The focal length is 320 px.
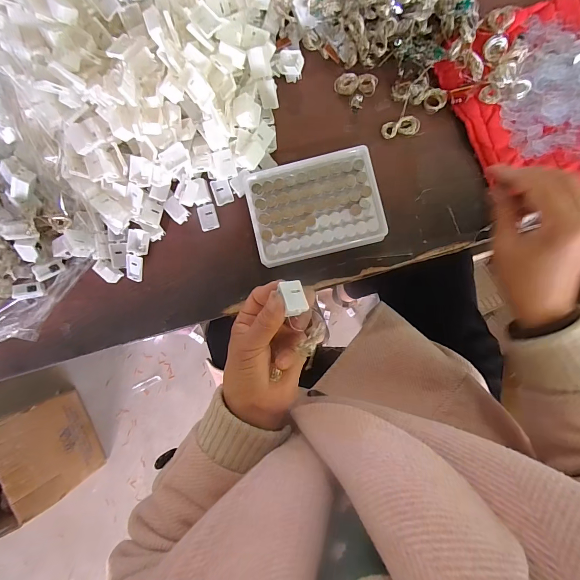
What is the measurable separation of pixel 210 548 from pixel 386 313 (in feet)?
1.009

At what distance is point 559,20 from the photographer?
335 mm

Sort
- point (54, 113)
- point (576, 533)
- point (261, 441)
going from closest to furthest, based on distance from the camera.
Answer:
point (576, 533) → point (261, 441) → point (54, 113)

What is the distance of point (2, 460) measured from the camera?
2.657ft

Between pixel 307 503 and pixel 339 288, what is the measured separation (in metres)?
0.669

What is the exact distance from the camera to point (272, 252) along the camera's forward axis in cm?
33.0

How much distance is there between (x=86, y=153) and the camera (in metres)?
0.314

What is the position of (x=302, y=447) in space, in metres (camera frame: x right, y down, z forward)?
(0.011, 0.132, 0.268)

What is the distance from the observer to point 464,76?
33.5 cm

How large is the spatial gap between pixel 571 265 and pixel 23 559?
5.521 ft

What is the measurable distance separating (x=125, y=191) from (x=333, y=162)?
0.216m

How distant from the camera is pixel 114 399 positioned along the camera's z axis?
1089 mm

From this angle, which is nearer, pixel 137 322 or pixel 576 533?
pixel 576 533

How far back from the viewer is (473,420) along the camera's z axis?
35.6 centimetres

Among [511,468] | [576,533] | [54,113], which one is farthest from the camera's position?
[54,113]

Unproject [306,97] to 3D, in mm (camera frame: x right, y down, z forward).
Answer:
(19, -213, 359)

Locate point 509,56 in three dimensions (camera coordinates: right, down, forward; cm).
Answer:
(22.8, -24.2, 33.2)

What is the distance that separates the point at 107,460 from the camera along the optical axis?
1.070m

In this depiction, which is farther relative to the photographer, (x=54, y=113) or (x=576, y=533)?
(x=54, y=113)

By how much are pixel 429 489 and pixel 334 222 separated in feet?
0.777

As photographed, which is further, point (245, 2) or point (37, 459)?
point (37, 459)

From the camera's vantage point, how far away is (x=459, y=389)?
37.0 cm

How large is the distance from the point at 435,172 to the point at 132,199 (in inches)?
12.72
